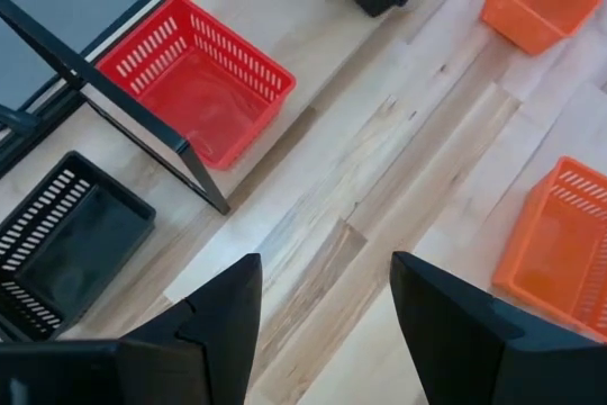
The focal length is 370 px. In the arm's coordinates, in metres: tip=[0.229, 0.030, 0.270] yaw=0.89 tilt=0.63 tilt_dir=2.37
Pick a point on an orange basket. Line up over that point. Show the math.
Orange basket: at (580, 259)
Going straight down, the gripper lands at: (286, 299)
Gap right in the picture ≈ 0.326 m
Gap up in the picture ≈ 0.040 m
Picture right, in the arm's axes = (cos(yaw), sin(yaw)) = (cos(0.89), sin(0.89)) = (0.629, 0.777)
Picture up, in the arm's axes = (-sin(yaw), cos(yaw)) = (-0.777, 0.629)
Move = gap right × picture right + gap up × picture up = 0.326 × (0.629, 0.777) + 0.040 × (-0.777, 0.629) = (0.174, 0.278) m
Target = tip + move = (0.229, 0.030) + (0.174, 0.278) = (0.403, 0.308) m
Distance to move = √(0.174² + 0.278²) = 0.328 m
Already lined up (within 0.02 m)? 0.328 ≥ 0.02, so no
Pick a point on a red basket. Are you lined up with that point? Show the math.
Red basket: at (199, 78)
Going straight down, the gripper lands at: (286, 299)
Gap right in the picture ≈ -0.096 m
Gap up in the picture ≈ 0.230 m
Picture right, in the arm's axes = (cos(yaw), sin(yaw)) = (cos(0.89), sin(0.89)) = (0.629, 0.777)
Picture up, in the arm's axes = (-sin(yaw), cos(yaw)) = (-0.777, 0.629)
Move = gap right × picture right + gap up × picture up = -0.096 × (0.629, 0.777) + 0.230 × (-0.777, 0.629) = (-0.239, 0.070) m
Target = tip + move = (0.229, 0.030) + (-0.239, 0.070) = (-0.010, 0.100) m
Distance to move = √((-0.239)² + 0.070²) = 0.249 m
Lined up (within 0.02 m)? 0.249 ≥ 0.02, so no
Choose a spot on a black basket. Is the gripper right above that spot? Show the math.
Black basket: at (53, 243)
Going straight down, the gripper lands at: (286, 299)
Gap right in the picture ≈ -0.251 m
Gap up in the picture ≈ 0.058 m
Picture right, in the arm's axes = (cos(yaw), sin(yaw)) = (cos(0.89), sin(0.89)) = (0.629, 0.777)
Picture up, in the arm's axes = (-sin(yaw), cos(yaw)) = (-0.777, 0.629)
Move = gap right × picture right + gap up × picture up = -0.251 × (0.629, 0.777) + 0.058 × (-0.777, 0.629) = (-0.203, -0.159) m
Target = tip + move = (0.229, 0.030) + (-0.203, -0.159) = (0.026, -0.129) m
Distance to move = √((-0.203)² + (-0.159)²) = 0.258 m
Lined up (within 0.02 m)? 0.258 ≥ 0.02, so no
